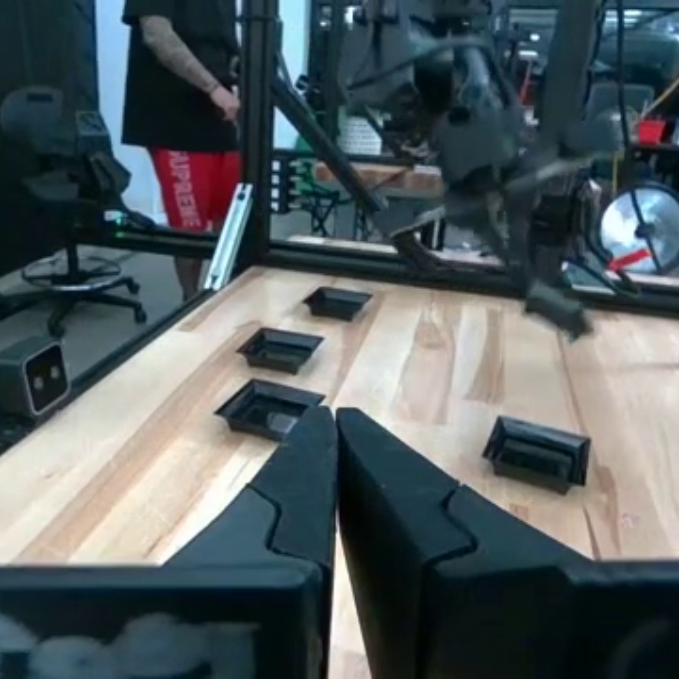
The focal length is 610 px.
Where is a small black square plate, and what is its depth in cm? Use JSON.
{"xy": [264, 408], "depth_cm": 44.9}
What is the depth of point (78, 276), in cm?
371.3
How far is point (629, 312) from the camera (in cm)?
72.3
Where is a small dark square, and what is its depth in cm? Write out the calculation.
Position in the image: (332, 302)
Opposite edges: (306, 299), (360, 307)
Apparent size = √((360 − 306)² + (307 − 299)²) = 55 px
Physical size ≈ 6.2 cm
Depth = focal length × physical size / apparent size = 610 × 6.2 / 55 = 68.8 cm
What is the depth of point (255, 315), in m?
0.660
